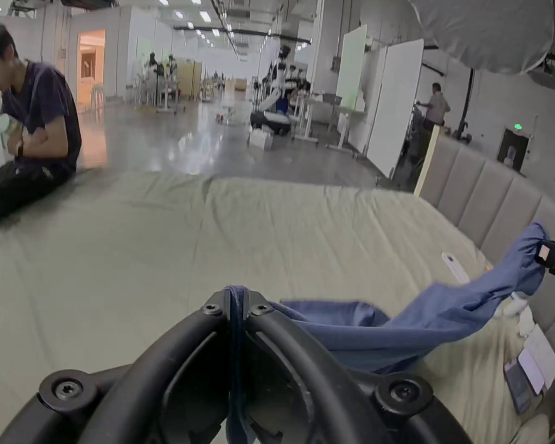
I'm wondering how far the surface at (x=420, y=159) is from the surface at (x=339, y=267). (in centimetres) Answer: 447.4 centimetres
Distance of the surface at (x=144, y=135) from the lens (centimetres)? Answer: 298.4 centimetres
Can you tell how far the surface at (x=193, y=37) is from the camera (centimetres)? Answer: 507.2 centimetres
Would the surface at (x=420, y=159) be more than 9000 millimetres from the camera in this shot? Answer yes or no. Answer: no
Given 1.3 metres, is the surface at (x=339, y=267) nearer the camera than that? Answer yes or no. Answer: yes
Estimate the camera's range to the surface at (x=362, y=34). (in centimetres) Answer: 289.6 centimetres
